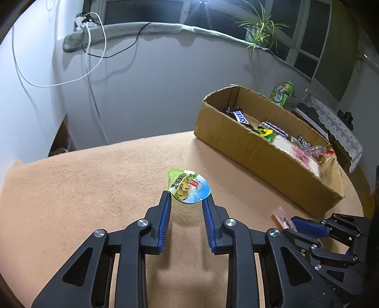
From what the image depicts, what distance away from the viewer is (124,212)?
12.9 cm

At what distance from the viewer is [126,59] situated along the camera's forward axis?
1.297ft

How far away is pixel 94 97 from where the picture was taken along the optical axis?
1.466 ft

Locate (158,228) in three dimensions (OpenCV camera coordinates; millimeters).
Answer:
(-16, 40, 74)

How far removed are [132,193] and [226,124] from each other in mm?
134

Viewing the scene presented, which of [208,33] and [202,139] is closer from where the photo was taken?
[202,139]

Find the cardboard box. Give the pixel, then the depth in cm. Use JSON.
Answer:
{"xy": [261, 154], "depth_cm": 16.0}

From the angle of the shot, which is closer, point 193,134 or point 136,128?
point 193,134

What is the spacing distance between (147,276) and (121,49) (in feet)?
1.894

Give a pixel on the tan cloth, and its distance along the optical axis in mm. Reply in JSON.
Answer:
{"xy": [95, 184], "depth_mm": 141}

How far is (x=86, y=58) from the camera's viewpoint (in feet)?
1.068

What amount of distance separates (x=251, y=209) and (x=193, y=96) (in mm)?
569

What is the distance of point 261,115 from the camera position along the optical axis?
28.1cm

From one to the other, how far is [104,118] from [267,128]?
1.924ft

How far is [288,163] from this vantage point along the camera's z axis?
5.47 inches

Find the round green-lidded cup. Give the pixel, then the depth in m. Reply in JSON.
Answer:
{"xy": [189, 186], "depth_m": 0.110}

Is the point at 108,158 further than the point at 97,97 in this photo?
No

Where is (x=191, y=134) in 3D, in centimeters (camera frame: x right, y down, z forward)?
(0.8, -3.6, 22.8)

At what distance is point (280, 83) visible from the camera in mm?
693

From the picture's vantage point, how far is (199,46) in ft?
1.456
